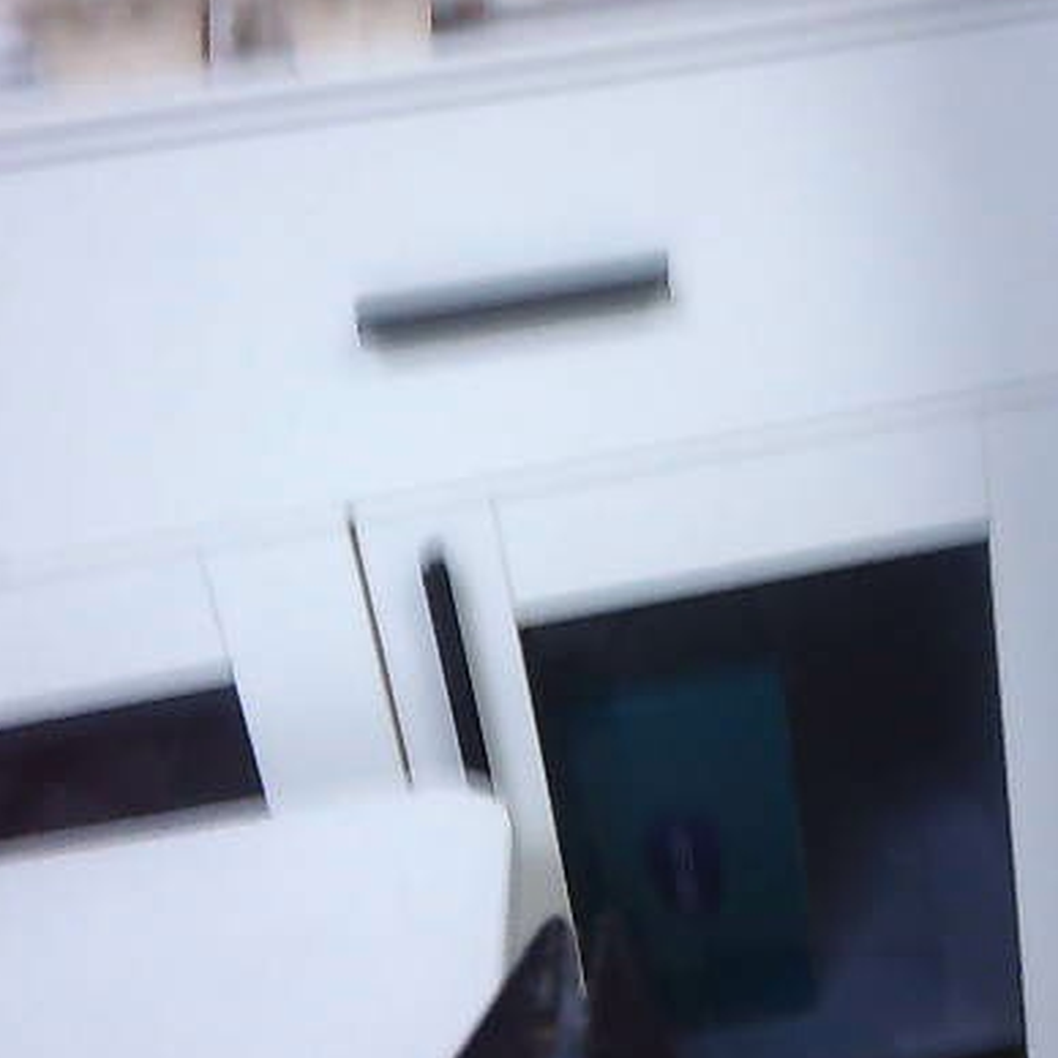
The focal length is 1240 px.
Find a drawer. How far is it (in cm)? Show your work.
Position in the image: (104, 347)
Opposite edges: (449, 97), (515, 468)
Span in the image = sqrt((515 - 449)^2 + (468 - 97)^2) = 377 px
Physical span: about 17.8 cm
Distance from the camera = focal length * physical span / span in the image = 1240 * 17.8 / 377 = 58.5 cm
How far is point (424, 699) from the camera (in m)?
0.647
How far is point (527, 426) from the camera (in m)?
0.610
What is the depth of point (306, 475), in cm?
60.3
